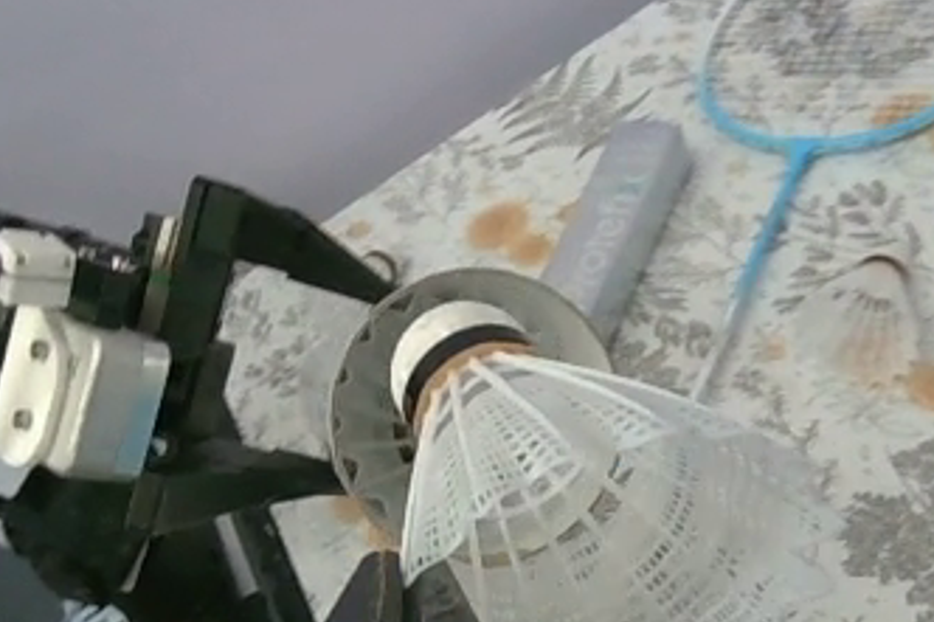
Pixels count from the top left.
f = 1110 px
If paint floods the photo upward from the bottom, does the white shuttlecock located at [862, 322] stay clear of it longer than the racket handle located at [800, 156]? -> no
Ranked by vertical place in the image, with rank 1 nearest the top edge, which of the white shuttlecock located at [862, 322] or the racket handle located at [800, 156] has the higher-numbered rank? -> the white shuttlecock
